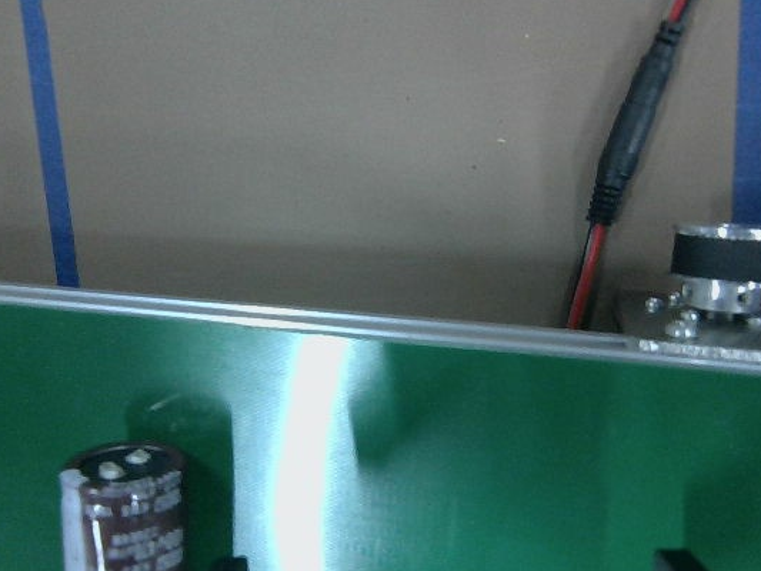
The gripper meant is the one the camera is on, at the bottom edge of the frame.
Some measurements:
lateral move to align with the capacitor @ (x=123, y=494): 7.9 centimetres left.
